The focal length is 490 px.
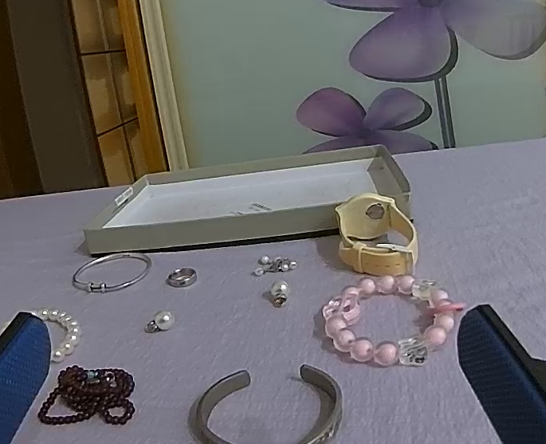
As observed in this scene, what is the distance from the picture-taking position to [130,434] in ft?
0.718

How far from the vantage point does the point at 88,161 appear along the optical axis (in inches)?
105.07

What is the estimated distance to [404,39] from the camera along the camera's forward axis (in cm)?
87.4

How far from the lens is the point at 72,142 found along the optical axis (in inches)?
97.71

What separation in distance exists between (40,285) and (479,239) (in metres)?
0.364

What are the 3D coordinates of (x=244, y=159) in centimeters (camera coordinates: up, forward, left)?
(12.8, 100.0, 5.9)

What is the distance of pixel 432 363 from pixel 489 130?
80.8cm

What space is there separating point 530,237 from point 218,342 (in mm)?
242

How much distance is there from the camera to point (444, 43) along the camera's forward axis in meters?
0.866

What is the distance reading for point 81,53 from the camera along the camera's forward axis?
2660 millimetres

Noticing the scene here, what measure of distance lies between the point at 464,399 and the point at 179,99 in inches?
34.50

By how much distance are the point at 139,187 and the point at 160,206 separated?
48 millimetres

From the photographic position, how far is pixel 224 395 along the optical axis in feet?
0.788

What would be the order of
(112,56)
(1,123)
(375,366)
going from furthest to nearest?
(112,56), (1,123), (375,366)

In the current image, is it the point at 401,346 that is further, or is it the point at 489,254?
the point at 489,254

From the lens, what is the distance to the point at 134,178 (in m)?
3.354

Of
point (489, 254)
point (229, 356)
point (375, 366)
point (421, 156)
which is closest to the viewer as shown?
point (375, 366)

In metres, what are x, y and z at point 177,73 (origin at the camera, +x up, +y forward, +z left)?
(0.298, 0.951, 0.193)

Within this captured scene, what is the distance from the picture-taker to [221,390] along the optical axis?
24.0 cm

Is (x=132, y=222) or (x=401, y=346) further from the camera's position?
(x=132, y=222)

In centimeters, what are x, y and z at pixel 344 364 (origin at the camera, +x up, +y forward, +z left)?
(-7.6, 25.1, -3.8)

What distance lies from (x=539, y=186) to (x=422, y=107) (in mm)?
521

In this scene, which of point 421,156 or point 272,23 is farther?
point 272,23
